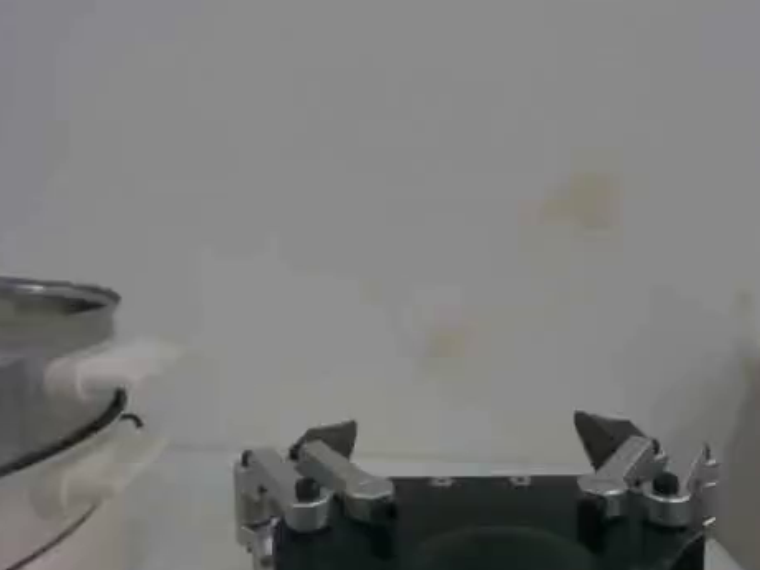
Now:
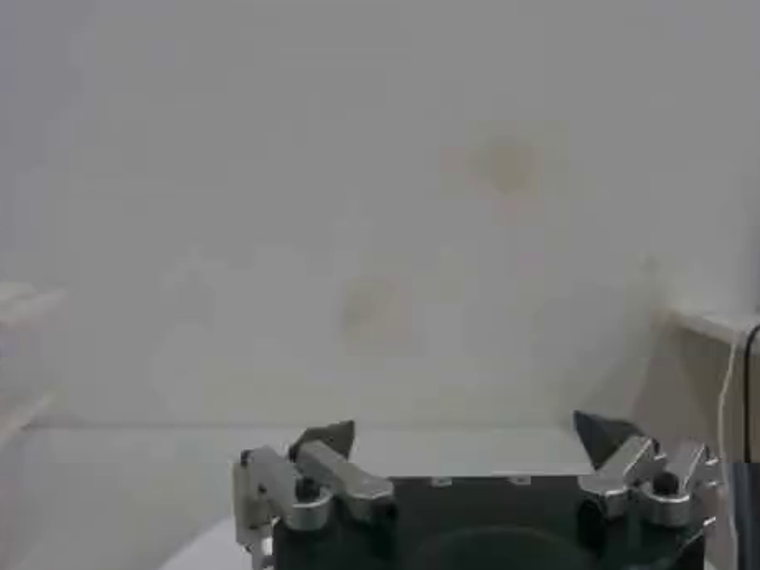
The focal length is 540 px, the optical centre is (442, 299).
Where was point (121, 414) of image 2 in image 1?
[226, 438]
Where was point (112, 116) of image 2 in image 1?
[223, 171]
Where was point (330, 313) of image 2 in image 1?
[414, 349]
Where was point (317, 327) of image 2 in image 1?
[401, 362]
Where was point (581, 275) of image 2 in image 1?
[667, 314]
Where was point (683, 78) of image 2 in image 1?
out of view
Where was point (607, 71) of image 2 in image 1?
[694, 104]
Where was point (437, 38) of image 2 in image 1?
[518, 83]
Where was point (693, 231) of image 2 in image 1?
out of view
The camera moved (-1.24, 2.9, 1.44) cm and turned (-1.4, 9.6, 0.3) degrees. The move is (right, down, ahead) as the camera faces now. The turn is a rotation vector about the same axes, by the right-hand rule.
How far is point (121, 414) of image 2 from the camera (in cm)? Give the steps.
Match in image 1: (226, 438)
Lens distortion: small
With the camera's turn undone = (226, 438) rotated by (1.4, -9.6, -0.3) degrees = (115, 437)
Parallax in y = 437 - 414 = 23 px
Pixels from centre = 437 - 299 = 138 px
Depth = (focal length * move down - pixels from centre * move ahead) / parallax = (540 * 2.9 - 138 * 1.44) / 23 = (1566 - 198.72) / 23 = 1367.28 / 23 = 59.4 cm
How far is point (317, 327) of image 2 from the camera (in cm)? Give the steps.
Match in image 1: (401, 362)
Lens distortion: small
With the camera's turn undone = (401, 362) rotated by (1.4, -9.6, -0.3) degrees = (308, 351)
Parallax in y = 351 - 327 = 24 px
Pixels from centre = 351 - 299 = 52 px
Depth = (focal length * move down - pixels from centre * move ahead) / parallax = (540 * 2.9 - 52 * 1.44) / 24 = (1566 - 74.88) / 24 = 1491.12 / 24 = 62.1 cm
